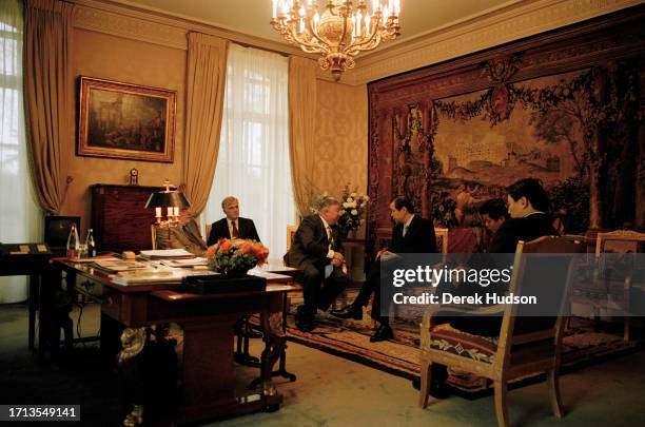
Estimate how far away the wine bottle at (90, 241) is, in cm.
433.6
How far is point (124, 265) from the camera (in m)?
3.66
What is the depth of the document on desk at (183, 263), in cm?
390.2
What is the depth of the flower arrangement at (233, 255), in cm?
313.7
